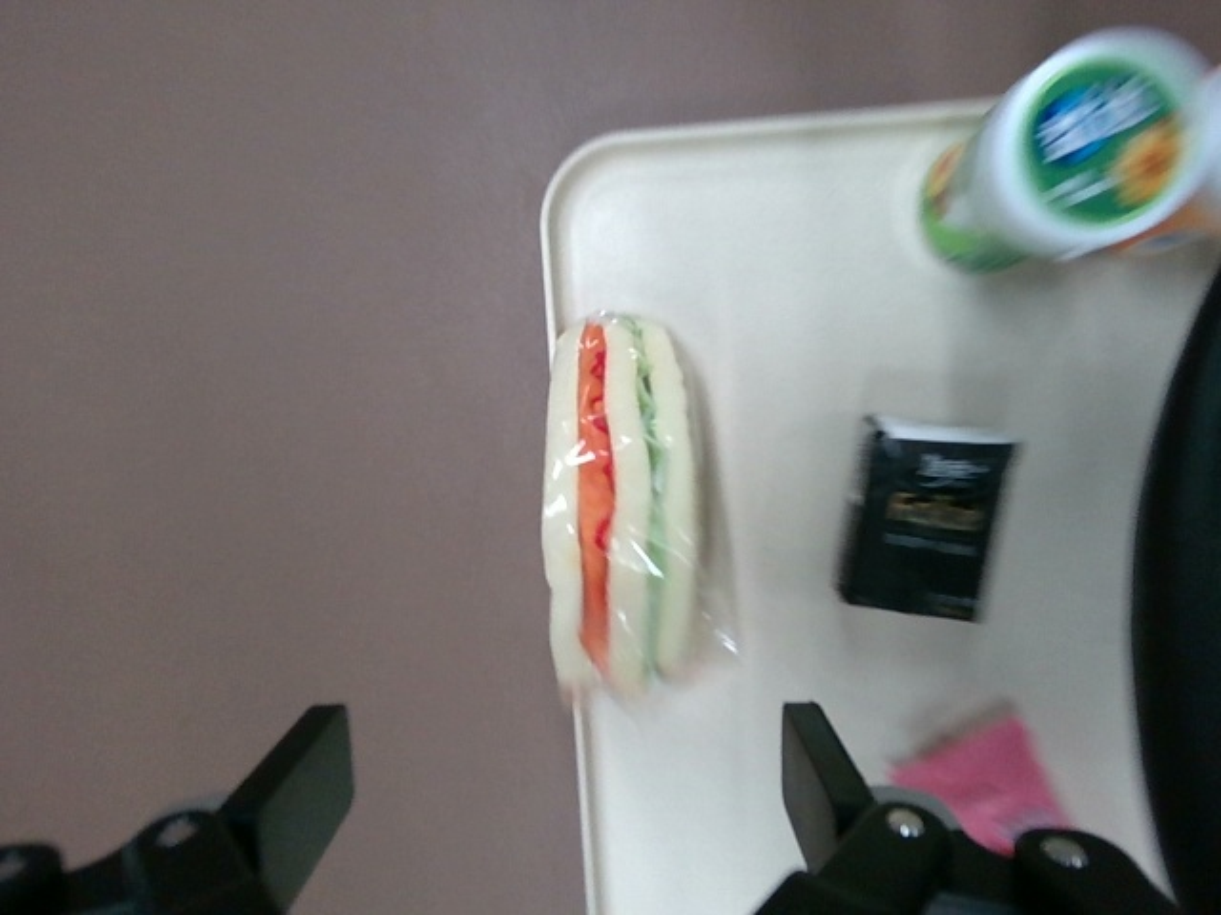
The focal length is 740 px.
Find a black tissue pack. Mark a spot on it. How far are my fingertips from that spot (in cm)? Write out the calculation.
Where the fingertips would meet: pixel (572, 711), depth ≈ 15.5 cm
Black tissue pack: pixel (926, 490), depth ≈ 26.8 cm
Ahead = object depth - fingertip depth = 26.8 - 15.5 = 11.3 cm
Right of the fingertips ≈ 12.2 cm
Down from the fingertips ≈ -4.1 cm
Distance = √(ahead² + right² + down²) = √(11.3² + 12.2² + (-4.1)²) = 17.1 cm
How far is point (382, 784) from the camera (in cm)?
34.7
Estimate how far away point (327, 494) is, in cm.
32.7
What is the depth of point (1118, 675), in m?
0.30
